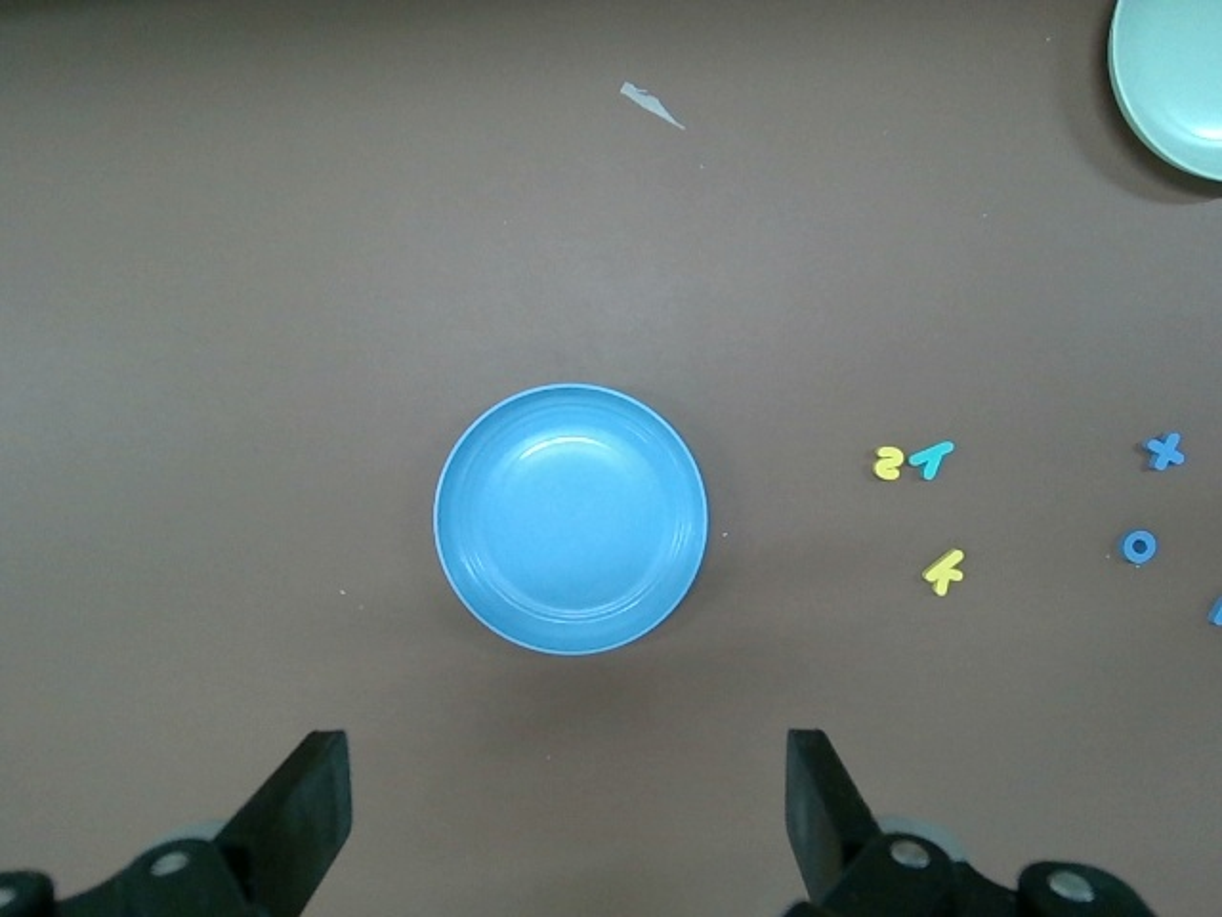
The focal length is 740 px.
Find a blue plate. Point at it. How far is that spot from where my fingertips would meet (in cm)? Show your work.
Where the fingertips would meet: pixel (570, 747), depth ≈ 16.4 cm
Blue plate: pixel (569, 520), depth ≈ 55.2 cm
Forward = object depth - fingertip depth = 55.2 - 16.4 = 38.8 cm
Right of the fingertips ≈ -2.5 cm
Down from the fingertips ≈ -2.2 cm
Total distance = √(forward² + right² + down²) = √(38.8² + (-2.5)² + (-2.2)²) = 38.9 cm
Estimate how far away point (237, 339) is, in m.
0.550
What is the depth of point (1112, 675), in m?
0.567
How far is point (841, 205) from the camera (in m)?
0.545
